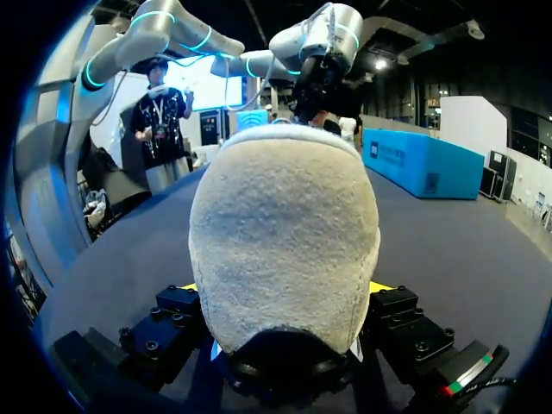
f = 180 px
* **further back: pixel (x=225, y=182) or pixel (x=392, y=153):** pixel (x=392, y=153)
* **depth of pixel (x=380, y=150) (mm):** 488
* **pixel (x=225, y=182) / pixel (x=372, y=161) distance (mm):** 610
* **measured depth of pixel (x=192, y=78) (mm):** 1281
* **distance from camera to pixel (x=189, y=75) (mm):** 1255
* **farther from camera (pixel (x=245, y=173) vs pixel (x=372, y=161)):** pixel (x=372, y=161)
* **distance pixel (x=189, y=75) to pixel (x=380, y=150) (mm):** 1930
